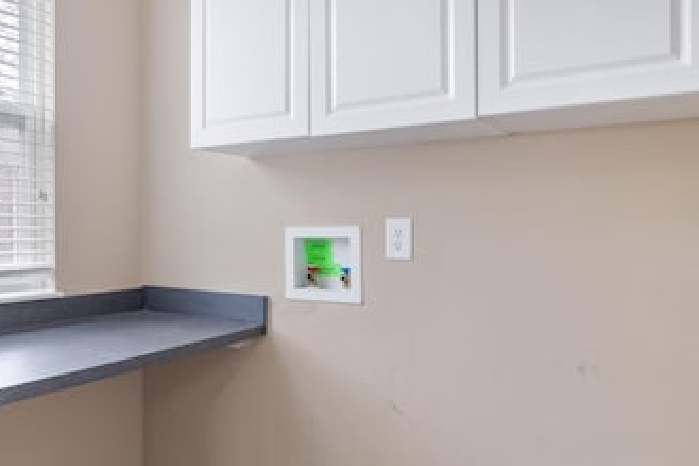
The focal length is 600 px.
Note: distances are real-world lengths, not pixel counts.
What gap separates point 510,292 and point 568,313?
15 cm

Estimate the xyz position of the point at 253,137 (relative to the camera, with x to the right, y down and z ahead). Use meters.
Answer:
(-0.30, -0.29, 1.80)

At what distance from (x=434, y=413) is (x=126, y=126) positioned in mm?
1597

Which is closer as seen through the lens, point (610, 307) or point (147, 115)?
point (610, 307)

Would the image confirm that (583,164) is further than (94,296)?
No

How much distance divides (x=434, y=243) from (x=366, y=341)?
0.39 meters

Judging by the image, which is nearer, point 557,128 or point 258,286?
point 557,128

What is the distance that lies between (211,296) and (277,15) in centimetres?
105

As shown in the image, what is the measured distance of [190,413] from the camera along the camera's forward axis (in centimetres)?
231

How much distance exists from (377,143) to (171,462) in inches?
60.0

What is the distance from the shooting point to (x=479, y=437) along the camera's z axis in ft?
5.89

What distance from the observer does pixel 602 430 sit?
1655 mm

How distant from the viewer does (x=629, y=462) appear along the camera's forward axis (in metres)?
1.63

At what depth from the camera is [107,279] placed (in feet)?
7.43

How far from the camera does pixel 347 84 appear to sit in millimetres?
1660

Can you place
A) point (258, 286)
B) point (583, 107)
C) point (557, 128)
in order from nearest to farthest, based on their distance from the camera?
1. point (583, 107)
2. point (557, 128)
3. point (258, 286)

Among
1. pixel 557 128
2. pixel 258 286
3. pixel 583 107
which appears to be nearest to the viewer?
pixel 583 107

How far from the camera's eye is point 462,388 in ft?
5.96

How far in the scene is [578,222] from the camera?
5.50 ft

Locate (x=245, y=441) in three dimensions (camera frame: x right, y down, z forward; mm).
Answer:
(-397, 775, 2190)

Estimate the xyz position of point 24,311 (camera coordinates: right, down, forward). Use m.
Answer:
(-1.12, 0.27, 1.92)

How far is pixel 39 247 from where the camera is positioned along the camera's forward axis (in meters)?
2.01

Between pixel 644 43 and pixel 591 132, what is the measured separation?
0.36 metres
